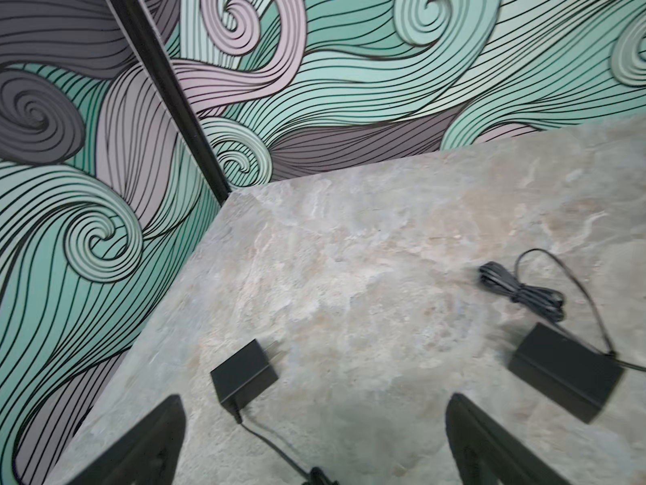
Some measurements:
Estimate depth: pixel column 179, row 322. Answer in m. 0.334 m
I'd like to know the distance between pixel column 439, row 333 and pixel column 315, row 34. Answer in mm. 438 mm
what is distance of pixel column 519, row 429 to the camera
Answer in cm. 18.4 cm
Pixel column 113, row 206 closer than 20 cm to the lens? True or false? false
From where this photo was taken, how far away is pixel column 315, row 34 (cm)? 43.1 cm
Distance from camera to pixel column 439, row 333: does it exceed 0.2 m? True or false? true
